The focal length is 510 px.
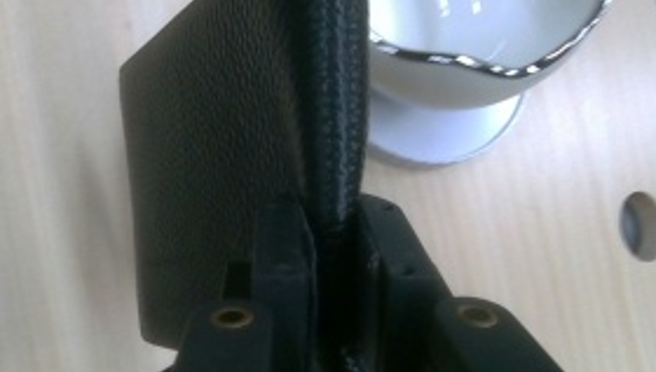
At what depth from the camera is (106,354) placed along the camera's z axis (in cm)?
20.1

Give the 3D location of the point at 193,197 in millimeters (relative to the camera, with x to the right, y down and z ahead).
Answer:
(-41, 4, 151)

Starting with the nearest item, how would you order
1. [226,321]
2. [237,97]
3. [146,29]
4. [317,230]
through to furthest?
[226,321] → [317,230] → [237,97] → [146,29]

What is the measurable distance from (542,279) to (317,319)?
0.869 ft

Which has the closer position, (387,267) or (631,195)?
(387,267)

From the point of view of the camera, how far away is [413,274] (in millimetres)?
76

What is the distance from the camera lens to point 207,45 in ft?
0.422

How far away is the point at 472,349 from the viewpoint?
0.209 feet

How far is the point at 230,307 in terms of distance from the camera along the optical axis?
0.070 meters

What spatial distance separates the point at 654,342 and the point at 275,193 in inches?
14.09

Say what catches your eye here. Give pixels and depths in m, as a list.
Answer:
- white bowl (486, 3): 0.266 m
- wallet (233, 120): 0.120 m

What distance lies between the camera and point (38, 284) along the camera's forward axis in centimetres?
19.4

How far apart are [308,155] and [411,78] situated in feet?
0.436

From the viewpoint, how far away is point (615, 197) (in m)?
0.364

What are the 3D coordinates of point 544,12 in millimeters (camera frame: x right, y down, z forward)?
(96, -77, 240)

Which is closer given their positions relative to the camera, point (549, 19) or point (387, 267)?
point (387, 267)

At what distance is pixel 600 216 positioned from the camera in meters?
0.355

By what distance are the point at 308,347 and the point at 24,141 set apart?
18.0 cm
